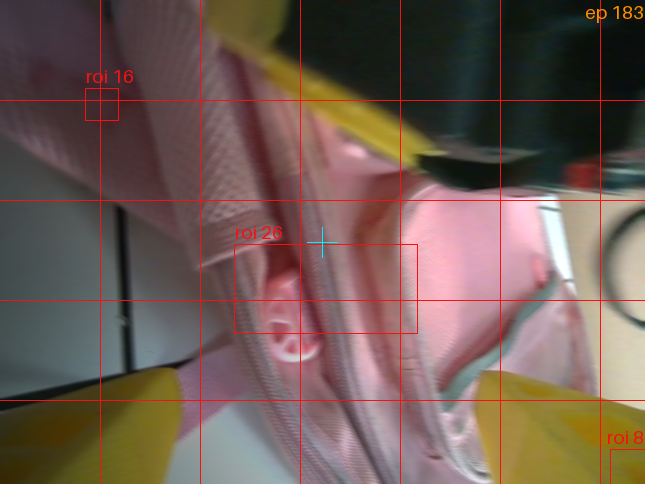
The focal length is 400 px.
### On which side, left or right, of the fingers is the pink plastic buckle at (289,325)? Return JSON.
{"result": "left"}

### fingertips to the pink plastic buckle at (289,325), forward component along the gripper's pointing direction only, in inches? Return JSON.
{"result_in": 1.8}

